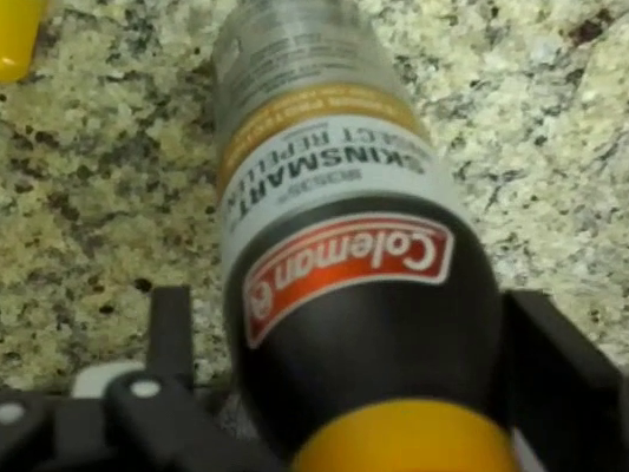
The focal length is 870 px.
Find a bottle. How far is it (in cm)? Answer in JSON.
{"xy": [364, 303], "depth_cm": 13.6}
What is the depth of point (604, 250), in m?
0.325
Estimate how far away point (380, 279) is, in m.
0.139
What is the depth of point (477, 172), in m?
0.298
